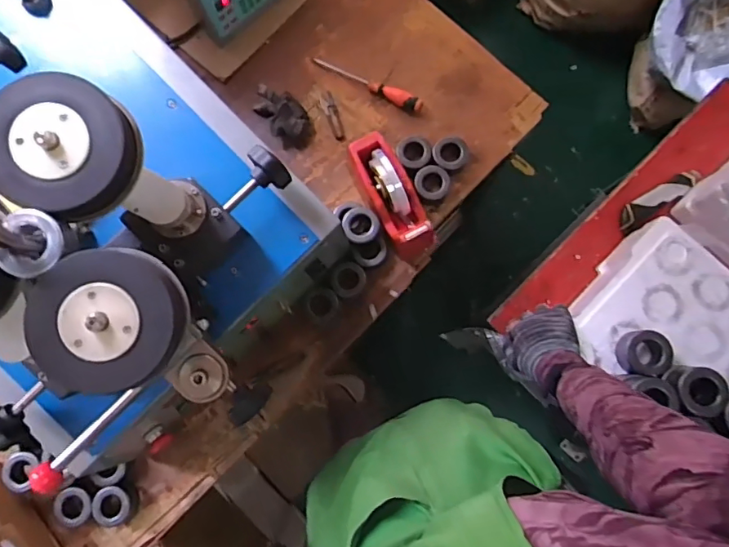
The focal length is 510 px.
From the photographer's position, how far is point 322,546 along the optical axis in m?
0.726

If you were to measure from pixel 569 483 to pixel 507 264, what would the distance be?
0.972 m

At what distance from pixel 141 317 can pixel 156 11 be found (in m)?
0.731

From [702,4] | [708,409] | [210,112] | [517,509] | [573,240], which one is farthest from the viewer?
[702,4]

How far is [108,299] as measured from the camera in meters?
0.476

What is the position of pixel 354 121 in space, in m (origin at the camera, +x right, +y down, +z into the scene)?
(-0.018, -0.277, 0.935)

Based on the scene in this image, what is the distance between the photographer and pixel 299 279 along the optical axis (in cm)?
77.3

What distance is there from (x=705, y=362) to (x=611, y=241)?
0.235 m

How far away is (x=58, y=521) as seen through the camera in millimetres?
827

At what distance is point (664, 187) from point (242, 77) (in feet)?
2.532

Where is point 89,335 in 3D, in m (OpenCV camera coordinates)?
(-0.252, 0.056, 0.471)

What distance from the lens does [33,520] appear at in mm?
814

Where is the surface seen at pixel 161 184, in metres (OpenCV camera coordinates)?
(-0.226, -0.099, 0.572)

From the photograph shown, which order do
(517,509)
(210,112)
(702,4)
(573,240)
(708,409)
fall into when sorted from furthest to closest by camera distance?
(702,4), (573,240), (210,112), (708,409), (517,509)

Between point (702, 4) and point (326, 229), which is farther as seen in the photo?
point (702, 4)

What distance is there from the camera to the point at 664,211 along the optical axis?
2.769ft

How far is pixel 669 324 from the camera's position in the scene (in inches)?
28.20

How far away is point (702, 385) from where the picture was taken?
0.658m

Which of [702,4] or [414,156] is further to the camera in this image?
[702,4]

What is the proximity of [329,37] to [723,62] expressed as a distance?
1056mm

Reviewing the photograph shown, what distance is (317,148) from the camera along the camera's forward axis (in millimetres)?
935

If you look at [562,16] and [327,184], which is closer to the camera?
[327,184]

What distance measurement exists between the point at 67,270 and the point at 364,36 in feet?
2.403
